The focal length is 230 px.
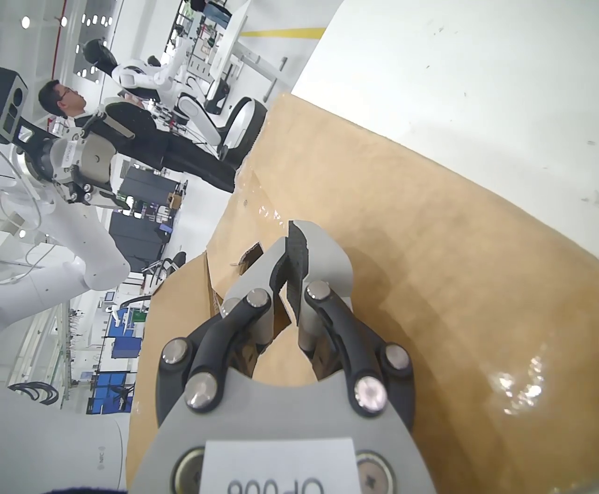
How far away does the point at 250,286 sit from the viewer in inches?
3.65

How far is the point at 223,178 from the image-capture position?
1904 millimetres

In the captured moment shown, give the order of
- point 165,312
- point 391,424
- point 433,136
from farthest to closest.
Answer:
point 165,312 > point 433,136 > point 391,424

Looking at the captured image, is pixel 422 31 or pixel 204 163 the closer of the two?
pixel 422 31

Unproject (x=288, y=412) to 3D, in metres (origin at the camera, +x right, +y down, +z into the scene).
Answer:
(-0.001, 0.043, 0.054)

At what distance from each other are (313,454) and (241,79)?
170.20 inches

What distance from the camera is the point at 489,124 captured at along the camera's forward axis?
204 mm

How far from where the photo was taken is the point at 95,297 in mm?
5506

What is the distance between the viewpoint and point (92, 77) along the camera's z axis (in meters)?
5.28

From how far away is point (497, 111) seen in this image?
0.20 m

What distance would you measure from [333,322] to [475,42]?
35.2 cm

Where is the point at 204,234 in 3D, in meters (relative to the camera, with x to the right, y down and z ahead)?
(-1.261, -0.046, 3.176)

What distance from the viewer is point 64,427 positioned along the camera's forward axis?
359 millimetres

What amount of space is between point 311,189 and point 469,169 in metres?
0.17

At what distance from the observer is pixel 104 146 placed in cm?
27.2

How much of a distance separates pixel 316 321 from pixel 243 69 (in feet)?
14.46

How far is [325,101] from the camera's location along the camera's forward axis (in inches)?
18.14

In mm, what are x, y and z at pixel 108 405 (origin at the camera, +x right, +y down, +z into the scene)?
(-3675, 3356, 4142)

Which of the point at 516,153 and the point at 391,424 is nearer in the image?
the point at 391,424

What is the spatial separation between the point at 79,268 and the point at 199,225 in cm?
324.5

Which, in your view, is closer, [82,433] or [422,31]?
[422,31]

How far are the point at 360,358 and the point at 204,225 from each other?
138.05 inches

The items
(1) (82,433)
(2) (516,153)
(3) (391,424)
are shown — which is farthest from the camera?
(1) (82,433)
